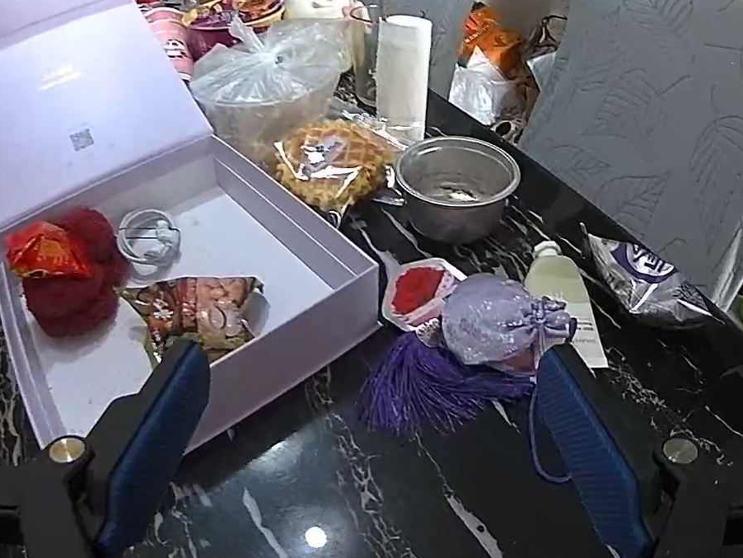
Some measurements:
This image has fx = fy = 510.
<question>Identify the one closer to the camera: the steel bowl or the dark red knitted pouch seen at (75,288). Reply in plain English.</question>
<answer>Comparing the steel bowl and the dark red knitted pouch seen at (75,288), the smaller distance from the camera belongs to the dark red knitted pouch.</answer>
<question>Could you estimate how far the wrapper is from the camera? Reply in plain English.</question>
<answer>The camera is separated from the wrapper by 34.9 cm.</answer>
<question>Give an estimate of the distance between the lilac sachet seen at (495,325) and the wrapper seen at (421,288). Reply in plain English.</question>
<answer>The distance separating the lilac sachet and the wrapper is roughly 7.5 cm.</answer>
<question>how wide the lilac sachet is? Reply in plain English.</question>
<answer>The width of the lilac sachet is 5.6 cm.</answer>
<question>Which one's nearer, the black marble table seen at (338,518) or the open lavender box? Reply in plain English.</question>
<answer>Of the open lavender box and the black marble table, the one nearer the lens is the black marble table.</answer>
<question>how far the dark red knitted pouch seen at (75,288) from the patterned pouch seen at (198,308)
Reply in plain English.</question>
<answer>A straight line from the dark red knitted pouch seen at (75,288) to the patterned pouch seen at (198,308) would be 9.6 cm long.</answer>
